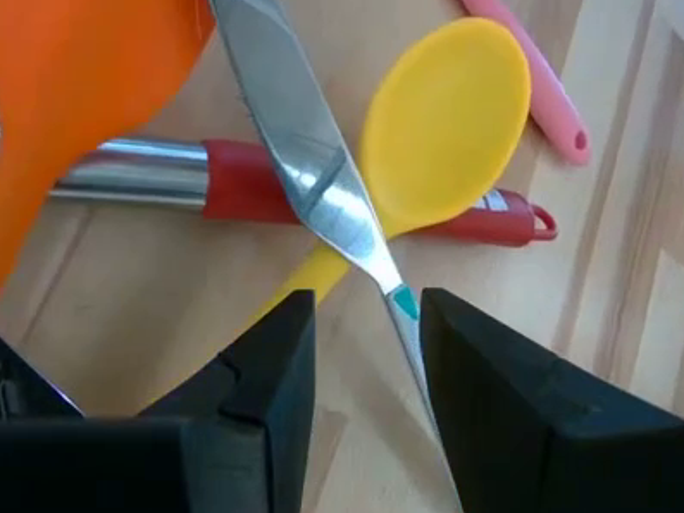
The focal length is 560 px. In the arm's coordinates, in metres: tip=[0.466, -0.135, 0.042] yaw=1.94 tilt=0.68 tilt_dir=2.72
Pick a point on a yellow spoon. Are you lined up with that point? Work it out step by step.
Yellow spoon: pixel (445, 119)
Where the gripper would land, going straight down: (267, 306)
Gap right in the picture ~ 0.036 m
Gap up in the picture ~ 0.048 m
Picture right, in the arm's axes = (cos(yaw), sin(yaw)) = (cos(1.94), sin(1.94)) = (-0.361, 0.933)
Picture up, in the arm's axes = (-sin(yaw), cos(yaw)) = (-0.933, -0.361)
Move = gap right * picture right + gap up * picture up = 0.036 * (-0.361, 0.933) + 0.048 * (-0.933, -0.361) = (-0.058, 0.016) m
New position = tip + move = (0.466, -0.135) + (-0.058, 0.016) = (0.408, -0.119) m
Distance to move = sqrt((-0.058)**2 + 0.016**2) = 0.060 m
Lined up (within 0.02 m)? 0.060 >= 0.02, so no
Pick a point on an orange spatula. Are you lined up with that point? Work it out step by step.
Orange spatula: pixel (85, 42)
Where the gripper would land, going straight down: (267, 306)
Gap right in the picture ~ -0.052 m
Gap up in the picture ~ 0.052 m
Picture right, in the arm's axes = (cos(yaw), sin(yaw)) = (cos(1.94), sin(1.94)) = (-0.361, 0.933)
Picture up, in the arm's axes = (-sin(yaw), cos(yaw)) = (-0.933, -0.361)
Move = gap right * picture right + gap up * picture up = -0.052 * (-0.361, 0.933) + 0.052 * (-0.933, -0.361) = (-0.030, -0.067) m
New position = tip + move = (0.466, -0.135) + (-0.030, -0.067) = (0.436, -0.202) m
Distance to move = sqrt((-0.030)**2 + (-0.067)**2) = 0.073 m
Lined up (within 0.02 m)? 0.073 >= 0.02, so no
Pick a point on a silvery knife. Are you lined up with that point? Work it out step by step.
Silvery knife: pixel (281, 126)
Where the gripper would land, going straight down: (267, 306)
Gap right in the picture ~ -0.013 m, after correcting for the viewing angle (in raw pixels, the point is right of the landing spot)
Gap up in the picture ~ 0.039 m
Picture right, in the arm's axes = (cos(yaw), sin(yaw)) = (cos(1.94), sin(1.94)) = (-0.361, 0.933)
Picture up, in the arm's axes = (-sin(yaw), cos(yaw)) = (-0.933, -0.361)
Move = gap right * picture right + gap up * picture up = -0.013 * (-0.361, 0.933) + 0.039 * (-0.933, -0.361) = (-0.032, -0.026) m
New position = tip + move = (0.466, -0.135) + (-0.032, -0.026) = (0.434, -0.161) m
Distance to move = sqrt((-0.032)**2 + (-0.026)**2) = 0.041 m
Lined up (within 0.02 m)? 0.041 >= 0.02, so no
